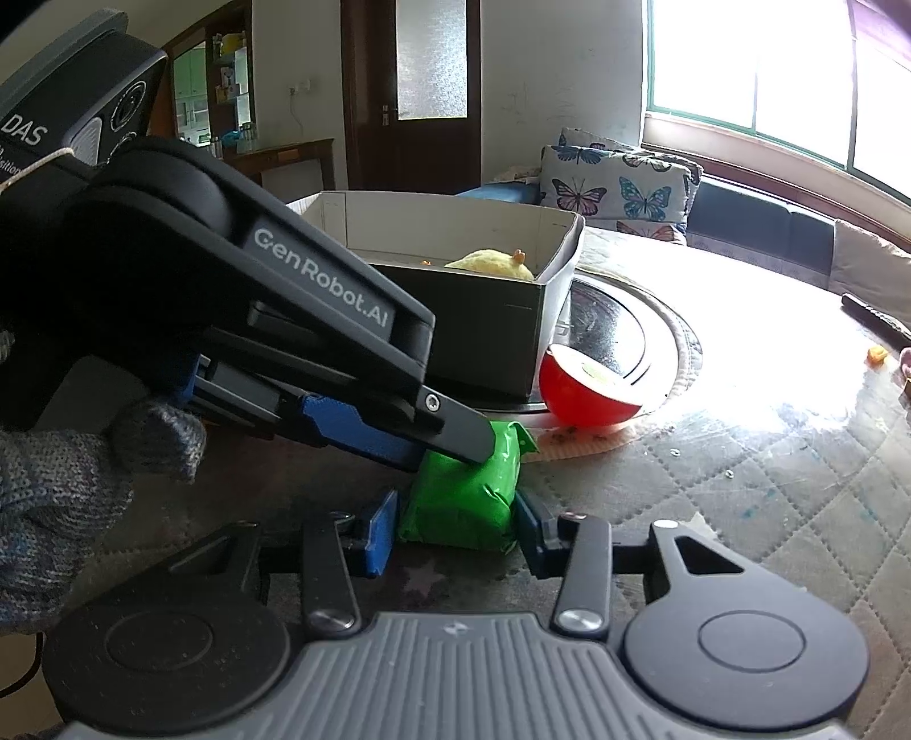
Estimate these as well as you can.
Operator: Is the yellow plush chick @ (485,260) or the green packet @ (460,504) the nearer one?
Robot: The green packet
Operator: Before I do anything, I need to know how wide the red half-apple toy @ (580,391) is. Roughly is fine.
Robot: 2 in
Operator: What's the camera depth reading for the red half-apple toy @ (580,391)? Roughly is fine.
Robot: 8 in
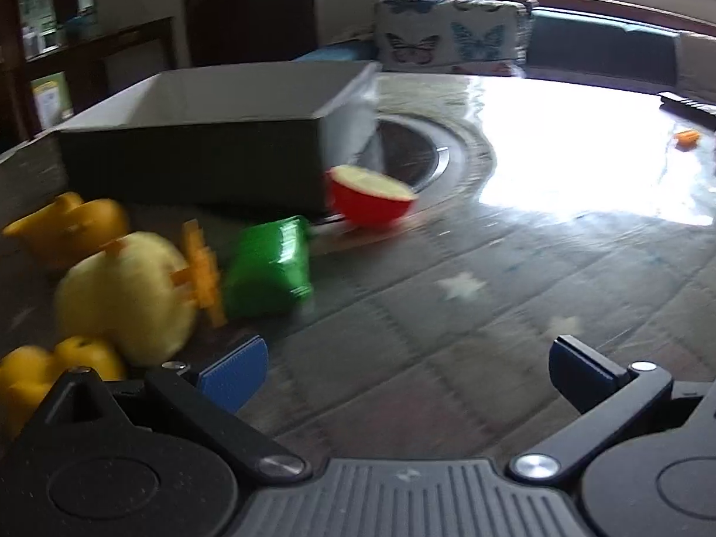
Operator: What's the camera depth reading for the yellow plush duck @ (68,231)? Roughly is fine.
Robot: 8 in
